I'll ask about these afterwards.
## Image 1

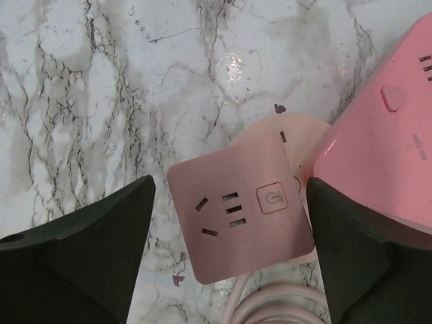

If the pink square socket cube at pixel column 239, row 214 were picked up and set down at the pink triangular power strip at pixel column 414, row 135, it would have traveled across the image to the right.
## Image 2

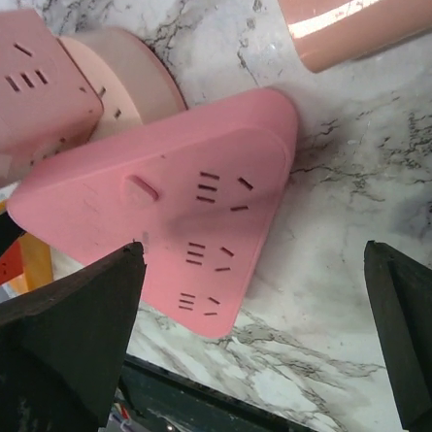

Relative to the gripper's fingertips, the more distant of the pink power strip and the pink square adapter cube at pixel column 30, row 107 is the pink square adapter cube.
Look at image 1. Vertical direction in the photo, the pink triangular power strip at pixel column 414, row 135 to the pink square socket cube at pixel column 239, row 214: down.
